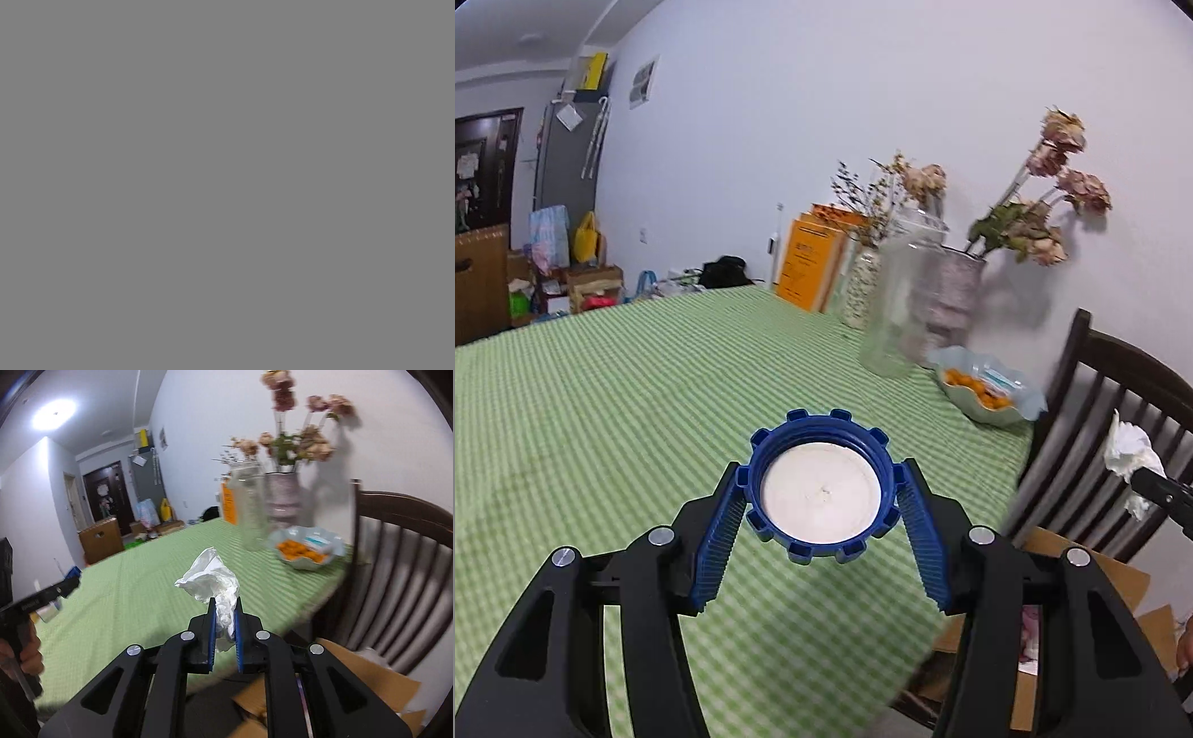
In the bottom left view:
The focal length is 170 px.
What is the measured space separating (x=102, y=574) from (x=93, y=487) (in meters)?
4.47

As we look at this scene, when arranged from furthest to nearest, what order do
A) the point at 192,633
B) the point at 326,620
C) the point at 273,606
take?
the point at 326,620, the point at 273,606, the point at 192,633

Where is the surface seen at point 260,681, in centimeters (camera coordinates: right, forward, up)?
(7.9, 31.6, -28.1)

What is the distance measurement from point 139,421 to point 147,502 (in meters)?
1.84

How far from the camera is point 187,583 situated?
0.13m

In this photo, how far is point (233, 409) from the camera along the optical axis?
675 millimetres

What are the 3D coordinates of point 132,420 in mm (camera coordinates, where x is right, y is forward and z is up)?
(-1927, 2383, 2834)

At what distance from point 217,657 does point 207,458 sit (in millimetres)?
1272

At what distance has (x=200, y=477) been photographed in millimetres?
1385

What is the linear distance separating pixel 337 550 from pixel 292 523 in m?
0.20

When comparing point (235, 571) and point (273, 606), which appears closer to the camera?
point (273, 606)

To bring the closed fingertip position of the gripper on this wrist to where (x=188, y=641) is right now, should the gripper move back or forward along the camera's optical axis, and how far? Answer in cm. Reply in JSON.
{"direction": "back", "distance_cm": 5.6}

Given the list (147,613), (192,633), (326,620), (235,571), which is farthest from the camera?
(326,620)

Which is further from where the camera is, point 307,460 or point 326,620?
point 326,620

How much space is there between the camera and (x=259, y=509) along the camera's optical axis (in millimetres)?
514

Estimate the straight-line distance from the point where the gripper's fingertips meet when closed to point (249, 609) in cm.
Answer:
22.8

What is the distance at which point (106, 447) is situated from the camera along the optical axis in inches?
118.90

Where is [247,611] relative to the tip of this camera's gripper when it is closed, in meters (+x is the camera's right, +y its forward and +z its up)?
(0.044, 0.207, -0.072)

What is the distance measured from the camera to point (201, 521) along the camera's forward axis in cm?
129.6

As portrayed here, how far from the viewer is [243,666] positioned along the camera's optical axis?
65 mm

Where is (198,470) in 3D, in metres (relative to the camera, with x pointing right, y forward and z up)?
(-0.236, 1.367, 0.752)

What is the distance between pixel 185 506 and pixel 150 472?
4.521ft

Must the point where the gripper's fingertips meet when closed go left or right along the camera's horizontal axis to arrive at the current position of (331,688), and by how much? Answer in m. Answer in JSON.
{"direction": "right", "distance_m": 0.038}

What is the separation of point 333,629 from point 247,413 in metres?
0.98

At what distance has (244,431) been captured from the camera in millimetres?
699

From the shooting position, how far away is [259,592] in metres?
0.38

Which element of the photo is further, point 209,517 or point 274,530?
point 209,517
